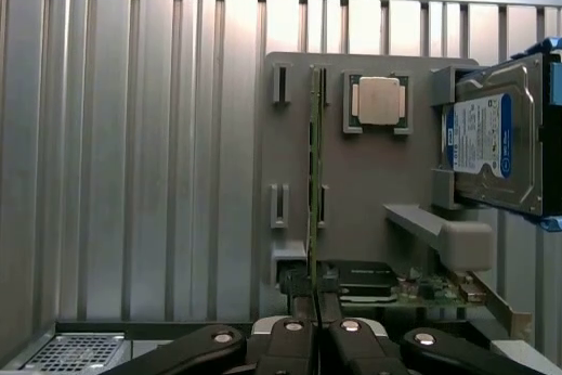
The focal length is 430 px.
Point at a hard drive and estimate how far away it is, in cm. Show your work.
Position in the image: (510, 120)
Opposite edges: (506, 208), (514, 59)
Apparent span = √((514 - 506)² + (208 - 59)²) = 149 px
Real span ≈ 10.2 cm
Depth = focal length · real span / apparent span = 430 · 10.2 / 149 = 29.4 cm
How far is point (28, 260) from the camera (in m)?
0.386
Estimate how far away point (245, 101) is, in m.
0.403
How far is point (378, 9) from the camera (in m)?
0.416
